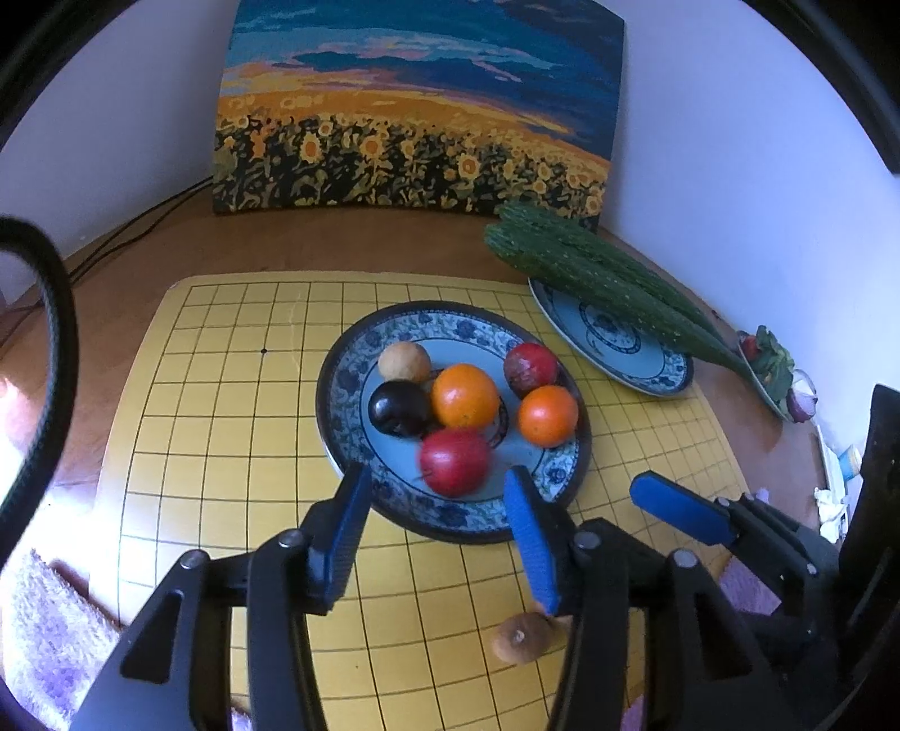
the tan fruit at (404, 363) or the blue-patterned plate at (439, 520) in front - the blue-patterned plate
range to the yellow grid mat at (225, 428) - 149 millimetres
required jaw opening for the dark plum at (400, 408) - 28 millimetres
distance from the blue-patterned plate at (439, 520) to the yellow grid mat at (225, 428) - 113 millimetres
